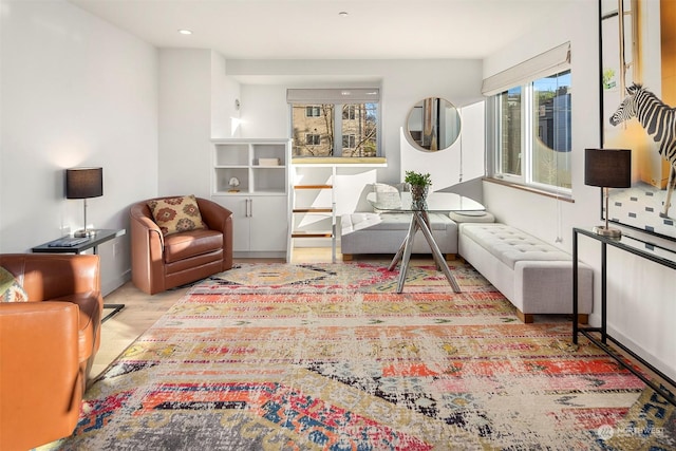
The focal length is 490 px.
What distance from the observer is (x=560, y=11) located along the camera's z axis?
4.12 m

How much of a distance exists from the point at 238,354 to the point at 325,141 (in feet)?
14.5

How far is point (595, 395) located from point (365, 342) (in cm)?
139

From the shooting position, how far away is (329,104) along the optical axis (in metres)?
6.95

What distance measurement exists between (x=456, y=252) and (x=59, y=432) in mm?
4646

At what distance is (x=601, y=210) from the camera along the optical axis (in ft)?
11.2

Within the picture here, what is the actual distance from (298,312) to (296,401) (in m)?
1.49

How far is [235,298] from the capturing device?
4.37 meters

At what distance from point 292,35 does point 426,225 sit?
7.81 feet

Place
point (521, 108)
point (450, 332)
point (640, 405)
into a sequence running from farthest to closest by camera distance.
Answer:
point (521, 108)
point (450, 332)
point (640, 405)

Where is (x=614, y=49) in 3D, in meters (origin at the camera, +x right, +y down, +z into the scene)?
(1.81, -1.16, 3.21)

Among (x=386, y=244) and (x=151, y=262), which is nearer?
(x=151, y=262)

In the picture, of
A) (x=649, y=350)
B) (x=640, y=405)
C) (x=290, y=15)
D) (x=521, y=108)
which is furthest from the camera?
(x=521, y=108)

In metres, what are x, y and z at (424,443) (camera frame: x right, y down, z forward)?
(0.38, 0.96, 2.15)

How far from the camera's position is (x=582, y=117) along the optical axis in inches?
147

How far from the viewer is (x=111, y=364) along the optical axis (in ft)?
9.77

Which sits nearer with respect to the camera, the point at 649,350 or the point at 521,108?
the point at 649,350

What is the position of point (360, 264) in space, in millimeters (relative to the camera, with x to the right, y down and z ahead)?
(265, 456, 5711)

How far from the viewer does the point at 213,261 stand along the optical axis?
5.08 m

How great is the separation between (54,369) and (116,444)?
0.42 metres

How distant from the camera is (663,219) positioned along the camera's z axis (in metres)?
2.73

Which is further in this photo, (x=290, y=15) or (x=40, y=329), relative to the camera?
(x=290, y=15)

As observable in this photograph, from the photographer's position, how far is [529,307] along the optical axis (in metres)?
3.65
